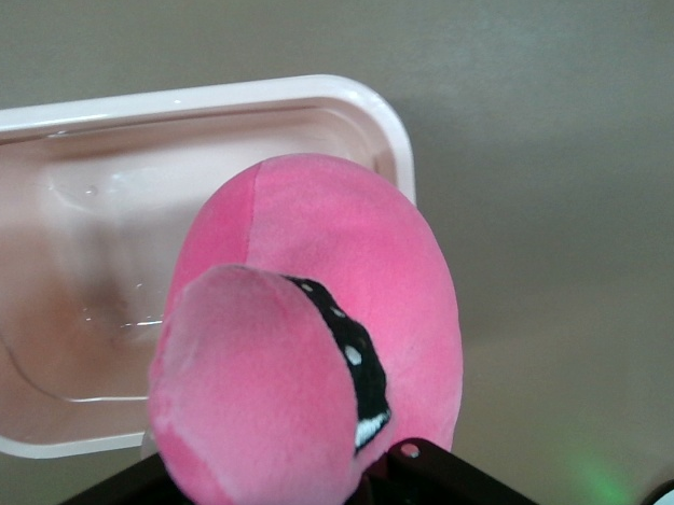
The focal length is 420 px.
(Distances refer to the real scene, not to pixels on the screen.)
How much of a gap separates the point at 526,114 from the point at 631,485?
0.51m

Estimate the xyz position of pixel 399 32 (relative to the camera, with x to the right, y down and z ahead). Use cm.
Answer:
(5.7, -20.1, 37.8)

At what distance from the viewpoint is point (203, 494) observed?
7.7cm

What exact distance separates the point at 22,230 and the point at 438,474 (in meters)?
0.40

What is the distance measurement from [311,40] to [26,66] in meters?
0.24

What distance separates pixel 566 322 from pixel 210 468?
1.618ft

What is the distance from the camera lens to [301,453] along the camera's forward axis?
0.262ft

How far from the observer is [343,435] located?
0.09 metres

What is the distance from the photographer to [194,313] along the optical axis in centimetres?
9.8

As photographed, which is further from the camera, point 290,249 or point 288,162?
point 288,162

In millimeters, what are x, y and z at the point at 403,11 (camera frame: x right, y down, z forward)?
(60, -218, 374)

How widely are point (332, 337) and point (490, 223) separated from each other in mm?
376

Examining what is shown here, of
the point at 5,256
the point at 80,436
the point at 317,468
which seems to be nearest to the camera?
the point at 317,468

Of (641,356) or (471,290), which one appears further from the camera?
(641,356)

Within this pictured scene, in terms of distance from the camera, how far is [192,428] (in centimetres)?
7.9

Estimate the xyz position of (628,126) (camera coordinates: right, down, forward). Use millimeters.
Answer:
(298, -129, 422)

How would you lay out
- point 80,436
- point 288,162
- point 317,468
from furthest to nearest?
point 80,436 → point 288,162 → point 317,468

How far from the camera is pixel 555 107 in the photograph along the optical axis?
40.9 cm

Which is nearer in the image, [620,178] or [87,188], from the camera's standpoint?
[87,188]

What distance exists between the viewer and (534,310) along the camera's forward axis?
1.531 feet

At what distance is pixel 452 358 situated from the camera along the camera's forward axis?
0.16 metres

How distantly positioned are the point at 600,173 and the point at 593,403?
283mm

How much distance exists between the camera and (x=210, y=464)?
76mm
